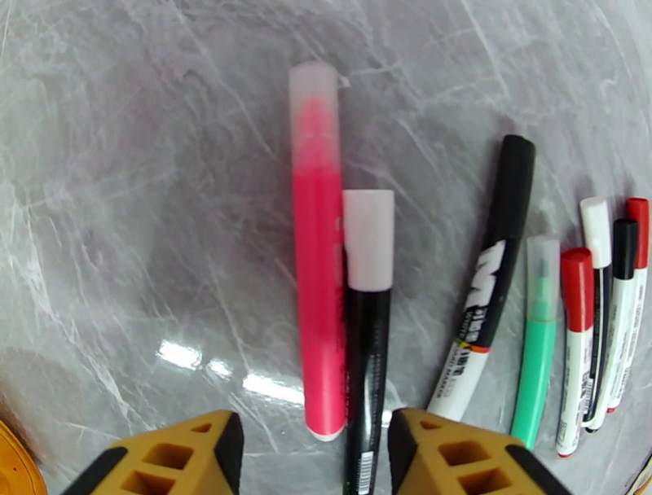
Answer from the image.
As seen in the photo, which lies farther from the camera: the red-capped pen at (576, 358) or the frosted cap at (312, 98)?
red-capped pen
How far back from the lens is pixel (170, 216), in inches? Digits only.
4.4
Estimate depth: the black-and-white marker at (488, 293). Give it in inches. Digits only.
4.4
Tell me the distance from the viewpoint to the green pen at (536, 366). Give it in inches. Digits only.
4.9
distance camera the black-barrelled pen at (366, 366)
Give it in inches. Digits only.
4.5
